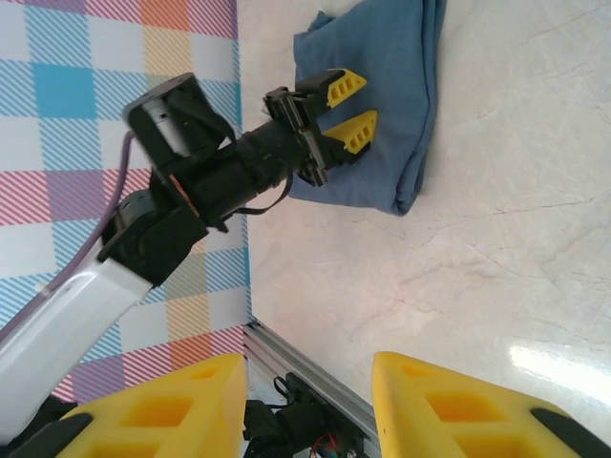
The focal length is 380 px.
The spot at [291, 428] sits 20.4 inches from the camera.
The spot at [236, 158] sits 13.1 inches from the camera.
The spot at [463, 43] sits 12.3 inches from the camera.
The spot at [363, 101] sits 15.8 inches from the camera.
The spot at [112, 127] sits 26.3 inches from the camera.
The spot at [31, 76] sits 23.7 inches from the camera.
